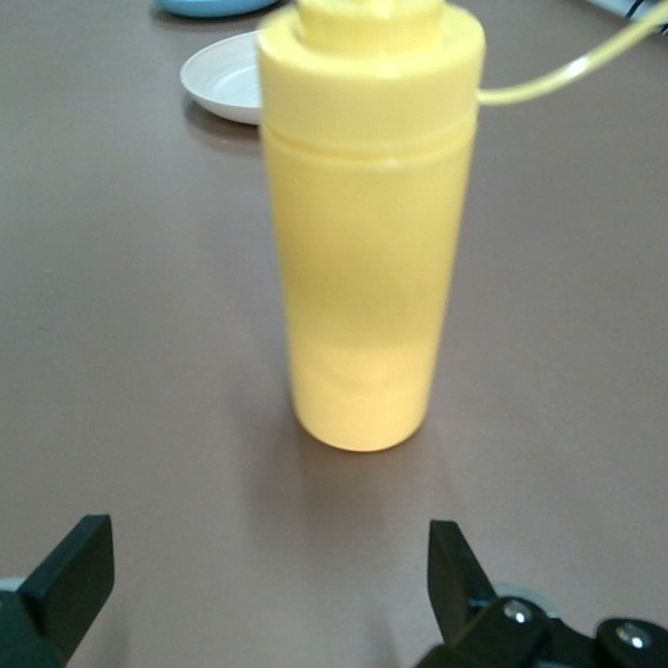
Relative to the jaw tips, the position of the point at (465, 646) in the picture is lower.
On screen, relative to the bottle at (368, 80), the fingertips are lower.
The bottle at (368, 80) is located 12.8 centimetres from the end effector's fingertips.
